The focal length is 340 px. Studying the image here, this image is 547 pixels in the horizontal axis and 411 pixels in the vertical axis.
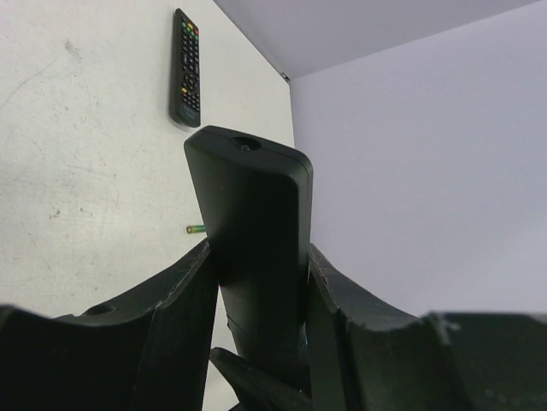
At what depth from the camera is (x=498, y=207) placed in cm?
70.2

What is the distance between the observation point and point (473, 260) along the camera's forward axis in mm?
709

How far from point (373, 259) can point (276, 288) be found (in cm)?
72.7

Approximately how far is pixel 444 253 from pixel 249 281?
0.726 metres

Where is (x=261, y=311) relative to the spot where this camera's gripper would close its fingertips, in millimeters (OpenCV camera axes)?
(1, 23, -16)

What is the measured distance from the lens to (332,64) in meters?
0.909

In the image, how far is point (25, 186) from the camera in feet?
0.936

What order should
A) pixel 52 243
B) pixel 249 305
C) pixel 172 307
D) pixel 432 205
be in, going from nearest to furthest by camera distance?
pixel 172 307
pixel 249 305
pixel 52 243
pixel 432 205

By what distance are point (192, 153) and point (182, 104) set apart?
38.6 centimetres

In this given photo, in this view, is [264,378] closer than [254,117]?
Yes

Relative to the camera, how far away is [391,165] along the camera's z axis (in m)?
0.810

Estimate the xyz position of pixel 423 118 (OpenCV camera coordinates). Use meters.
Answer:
(0.359, -0.215, 0.791)

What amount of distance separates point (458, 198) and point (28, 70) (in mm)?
775

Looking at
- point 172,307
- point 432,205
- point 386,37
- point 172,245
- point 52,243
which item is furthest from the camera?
point 386,37

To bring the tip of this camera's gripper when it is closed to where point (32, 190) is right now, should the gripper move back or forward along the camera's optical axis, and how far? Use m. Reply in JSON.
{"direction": "forward", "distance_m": 0.141}

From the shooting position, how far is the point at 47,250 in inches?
11.61

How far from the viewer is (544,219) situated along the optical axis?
665 millimetres

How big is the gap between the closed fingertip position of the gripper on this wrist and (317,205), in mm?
741

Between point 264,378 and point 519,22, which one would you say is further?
point 519,22

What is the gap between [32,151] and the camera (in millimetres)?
295

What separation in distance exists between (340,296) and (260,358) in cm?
9.2

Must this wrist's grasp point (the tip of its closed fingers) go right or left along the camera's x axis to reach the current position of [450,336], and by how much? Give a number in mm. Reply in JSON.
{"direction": "right", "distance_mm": 22}

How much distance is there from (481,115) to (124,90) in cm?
72.9

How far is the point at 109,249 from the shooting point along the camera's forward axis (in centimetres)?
35.3

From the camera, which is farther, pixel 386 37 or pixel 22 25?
pixel 386 37

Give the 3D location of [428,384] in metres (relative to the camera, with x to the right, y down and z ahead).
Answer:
(0.015, 0.017, 0.032)

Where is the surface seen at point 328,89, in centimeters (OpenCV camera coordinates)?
(15.4, -32.4, 90.8)
